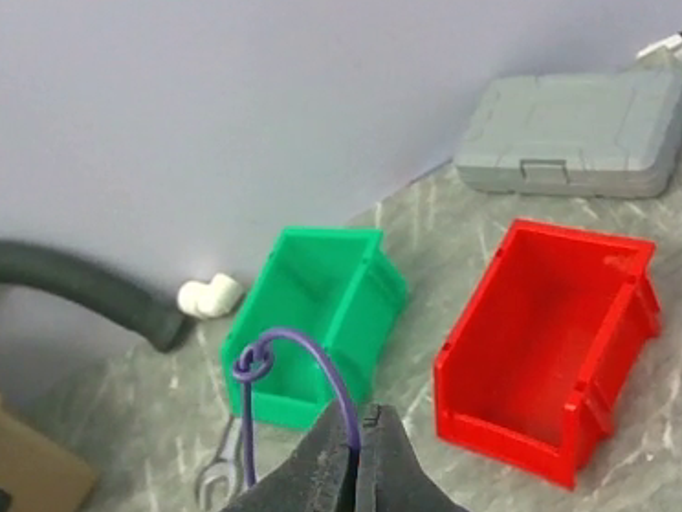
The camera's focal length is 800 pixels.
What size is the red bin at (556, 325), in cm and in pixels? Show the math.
True size ≈ 18.2 cm
Edges: (493, 455), (601, 234)
Size in pixels = √((601 − 493)² + (455 − 234)²) = 246 px
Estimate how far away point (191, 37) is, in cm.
69.0
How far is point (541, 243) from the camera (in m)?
0.623
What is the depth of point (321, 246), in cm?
74.8
